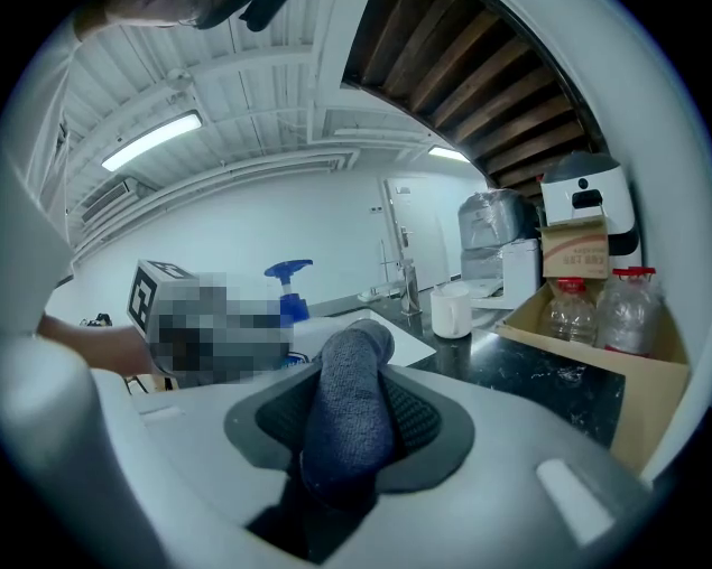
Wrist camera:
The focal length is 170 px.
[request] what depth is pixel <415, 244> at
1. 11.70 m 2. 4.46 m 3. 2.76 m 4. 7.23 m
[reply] 3.
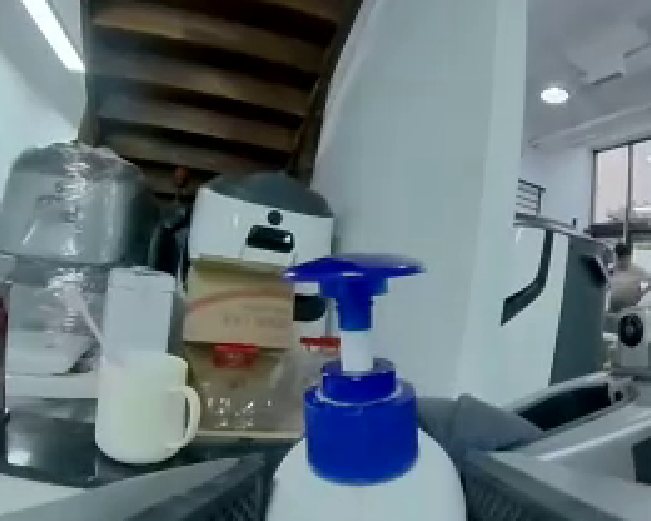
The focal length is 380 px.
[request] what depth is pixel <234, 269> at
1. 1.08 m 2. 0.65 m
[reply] 1.
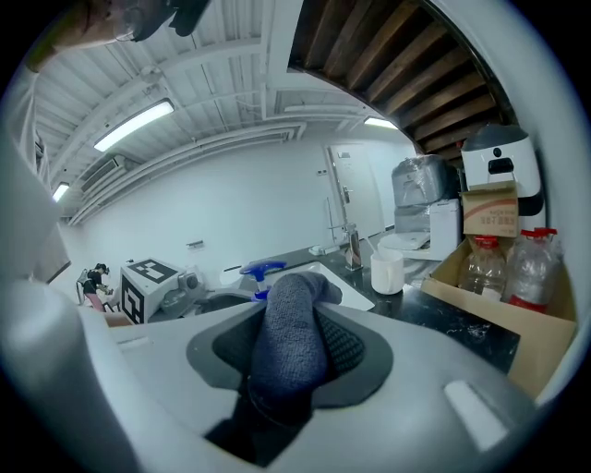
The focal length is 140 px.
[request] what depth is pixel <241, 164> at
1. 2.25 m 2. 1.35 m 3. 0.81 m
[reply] 1.
